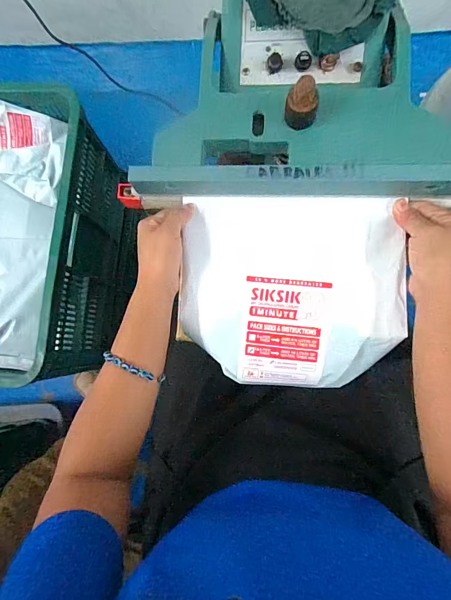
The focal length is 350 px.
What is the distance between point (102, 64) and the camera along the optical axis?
3.878 ft

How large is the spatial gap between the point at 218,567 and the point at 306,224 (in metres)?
0.338

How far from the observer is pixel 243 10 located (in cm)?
38.1

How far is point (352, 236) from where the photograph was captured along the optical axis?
40.2 centimetres

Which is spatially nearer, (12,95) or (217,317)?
(217,317)

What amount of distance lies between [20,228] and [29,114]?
8.34 inches

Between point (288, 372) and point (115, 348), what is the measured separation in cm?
19.6

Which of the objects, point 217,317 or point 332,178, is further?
point 217,317

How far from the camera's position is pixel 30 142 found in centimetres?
66.5

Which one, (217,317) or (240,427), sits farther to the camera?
(240,427)

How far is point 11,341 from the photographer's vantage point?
593mm

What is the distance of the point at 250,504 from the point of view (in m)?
0.295

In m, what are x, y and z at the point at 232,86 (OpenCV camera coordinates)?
(0.007, -0.245, 0.403)

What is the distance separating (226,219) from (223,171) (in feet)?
0.192

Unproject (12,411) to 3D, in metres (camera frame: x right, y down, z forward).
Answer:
(-0.619, 0.325, 0.959)

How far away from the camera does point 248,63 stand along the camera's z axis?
397 mm

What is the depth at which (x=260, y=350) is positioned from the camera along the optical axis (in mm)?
400

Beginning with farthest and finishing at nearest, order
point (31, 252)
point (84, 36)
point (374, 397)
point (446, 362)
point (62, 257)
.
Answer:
point (84, 36) > point (31, 252) > point (62, 257) > point (374, 397) > point (446, 362)

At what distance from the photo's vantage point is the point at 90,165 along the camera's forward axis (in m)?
0.655

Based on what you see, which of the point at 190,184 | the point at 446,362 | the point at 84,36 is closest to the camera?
the point at 446,362

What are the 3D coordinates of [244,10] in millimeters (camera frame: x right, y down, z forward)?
(19, -312, 380)

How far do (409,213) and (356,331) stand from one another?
14.0 centimetres

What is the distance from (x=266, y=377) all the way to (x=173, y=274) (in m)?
0.161
